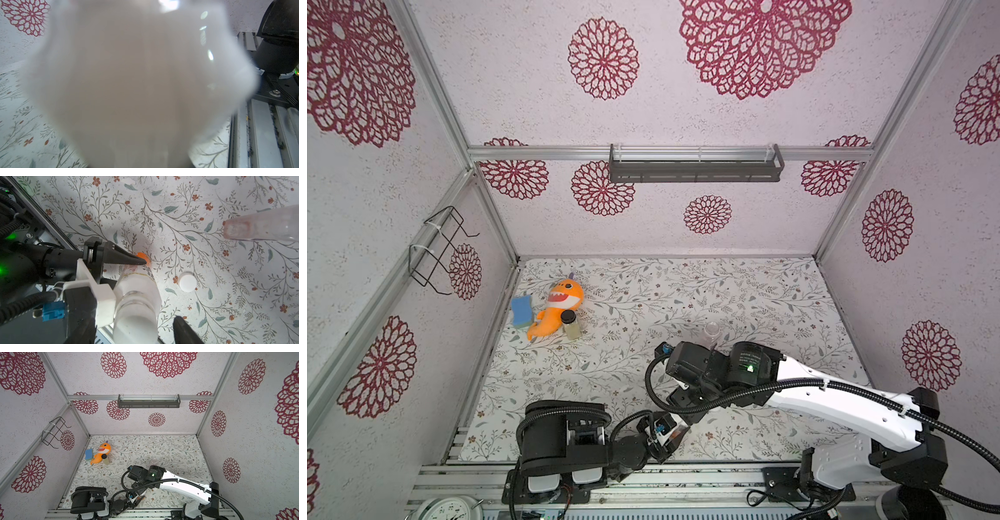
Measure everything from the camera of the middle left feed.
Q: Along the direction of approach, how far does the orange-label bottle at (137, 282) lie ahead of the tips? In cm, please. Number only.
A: 5.2
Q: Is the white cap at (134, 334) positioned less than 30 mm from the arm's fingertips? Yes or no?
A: yes
